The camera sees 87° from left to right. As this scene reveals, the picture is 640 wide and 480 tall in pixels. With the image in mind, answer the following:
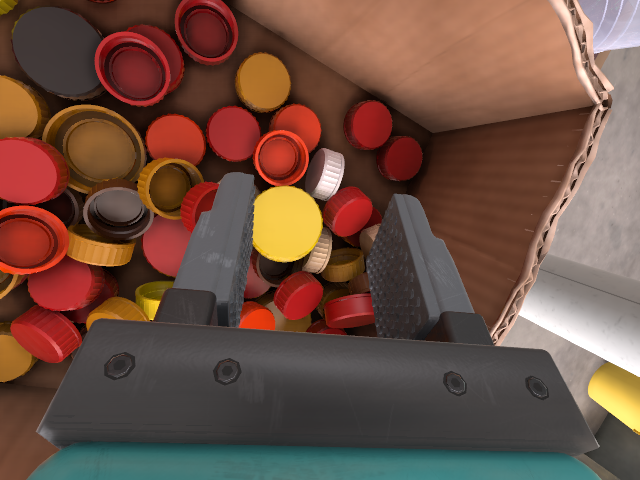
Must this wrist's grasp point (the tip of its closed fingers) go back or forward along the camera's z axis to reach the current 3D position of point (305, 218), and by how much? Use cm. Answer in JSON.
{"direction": "forward", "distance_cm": 5.9}

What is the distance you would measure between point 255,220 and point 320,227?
0.119 feet

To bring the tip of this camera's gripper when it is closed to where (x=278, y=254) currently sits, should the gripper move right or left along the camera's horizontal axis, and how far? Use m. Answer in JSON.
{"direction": "left", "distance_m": 0.022}

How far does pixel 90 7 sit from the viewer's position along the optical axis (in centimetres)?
16.2

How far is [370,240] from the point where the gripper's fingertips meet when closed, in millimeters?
86

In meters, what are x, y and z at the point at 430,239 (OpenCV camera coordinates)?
(0.035, 0.000, 0.105)

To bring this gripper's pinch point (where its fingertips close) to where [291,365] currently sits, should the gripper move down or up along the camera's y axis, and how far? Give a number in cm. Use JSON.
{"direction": "down", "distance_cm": 3.0}

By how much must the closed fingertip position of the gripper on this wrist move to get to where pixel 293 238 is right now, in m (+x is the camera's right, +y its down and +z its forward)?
(-0.014, 0.006, 0.056)

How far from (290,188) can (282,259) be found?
0.04 m

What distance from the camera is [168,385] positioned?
0.184 ft

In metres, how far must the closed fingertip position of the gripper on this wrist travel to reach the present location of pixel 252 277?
0.10

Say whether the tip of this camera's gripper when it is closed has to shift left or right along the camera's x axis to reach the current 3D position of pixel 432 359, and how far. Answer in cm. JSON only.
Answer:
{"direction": "right", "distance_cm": 2.4}

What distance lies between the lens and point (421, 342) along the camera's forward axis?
71mm

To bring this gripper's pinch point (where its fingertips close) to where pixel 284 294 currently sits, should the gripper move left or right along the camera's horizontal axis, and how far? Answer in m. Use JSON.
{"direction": "left", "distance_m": 0.020}

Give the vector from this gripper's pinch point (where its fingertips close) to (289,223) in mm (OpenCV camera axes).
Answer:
(-16, -3, 57)

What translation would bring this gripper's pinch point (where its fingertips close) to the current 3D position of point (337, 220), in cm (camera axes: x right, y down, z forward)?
(1.1, -0.5, 6.7)

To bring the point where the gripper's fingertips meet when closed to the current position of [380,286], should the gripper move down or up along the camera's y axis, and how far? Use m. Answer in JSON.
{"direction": "down", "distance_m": 0.024}

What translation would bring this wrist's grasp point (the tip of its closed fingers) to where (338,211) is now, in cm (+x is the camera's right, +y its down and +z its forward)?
(1.2, -1.0, 6.4)

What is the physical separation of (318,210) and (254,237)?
0.128 feet

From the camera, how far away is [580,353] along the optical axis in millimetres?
1553
